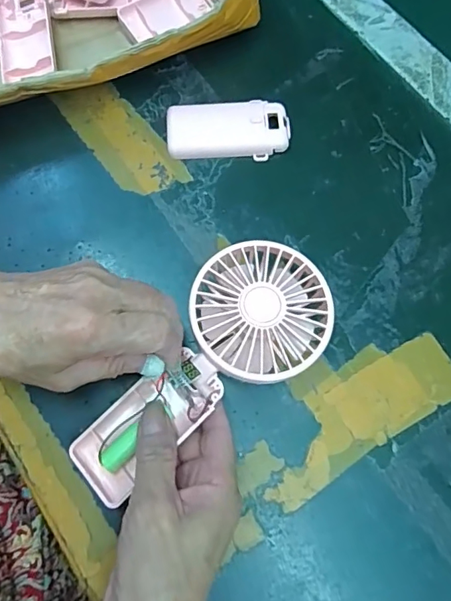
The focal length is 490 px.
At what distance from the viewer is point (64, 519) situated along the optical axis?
12.27 inches

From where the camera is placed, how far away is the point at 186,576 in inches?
9.49

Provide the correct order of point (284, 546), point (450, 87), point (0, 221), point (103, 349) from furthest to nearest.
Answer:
1. point (450, 87)
2. point (0, 221)
3. point (284, 546)
4. point (103, 349)

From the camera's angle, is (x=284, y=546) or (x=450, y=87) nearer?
(x=284, y=546)

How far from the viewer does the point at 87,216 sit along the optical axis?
35.3 cm

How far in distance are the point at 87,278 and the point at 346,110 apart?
0.255m

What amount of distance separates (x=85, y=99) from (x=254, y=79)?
138 millimetres

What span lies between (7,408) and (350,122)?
327 mm

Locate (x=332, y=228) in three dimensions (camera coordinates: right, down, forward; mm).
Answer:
(78, -56, 361)

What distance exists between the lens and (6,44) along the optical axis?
36.0 centimetres

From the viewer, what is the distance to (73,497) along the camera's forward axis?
314mm

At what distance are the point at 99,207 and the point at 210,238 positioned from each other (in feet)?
0.284

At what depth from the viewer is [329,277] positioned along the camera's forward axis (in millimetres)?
355

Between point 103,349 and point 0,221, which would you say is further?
point 0,221

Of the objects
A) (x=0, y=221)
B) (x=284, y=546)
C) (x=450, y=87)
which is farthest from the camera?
(x=450, y=87)

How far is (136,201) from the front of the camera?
0.356m

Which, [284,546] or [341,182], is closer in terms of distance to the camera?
[284,546]

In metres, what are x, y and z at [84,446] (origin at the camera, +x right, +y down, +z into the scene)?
(-0.086, 0.084, 0.301)

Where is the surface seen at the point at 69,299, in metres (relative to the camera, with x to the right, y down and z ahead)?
(-0.080, -0.002, 0.247)

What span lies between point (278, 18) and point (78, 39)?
173 millimetres

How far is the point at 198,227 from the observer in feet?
1.167

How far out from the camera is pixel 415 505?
326 millimetres

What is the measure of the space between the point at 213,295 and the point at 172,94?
0.184 metres
